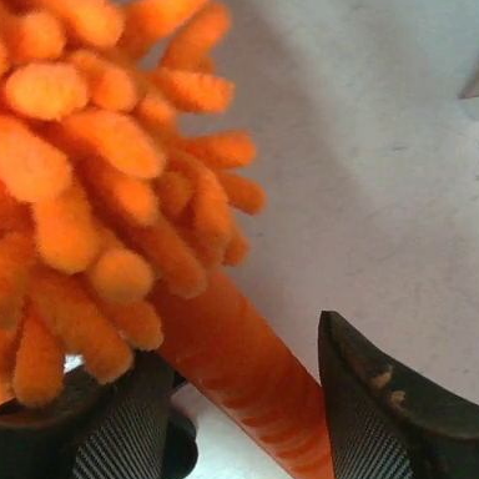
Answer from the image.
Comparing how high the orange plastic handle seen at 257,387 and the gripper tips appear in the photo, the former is lower.
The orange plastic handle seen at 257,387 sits 5.0 inches from the camera.
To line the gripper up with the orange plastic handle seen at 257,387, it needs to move 0.1 inches right.
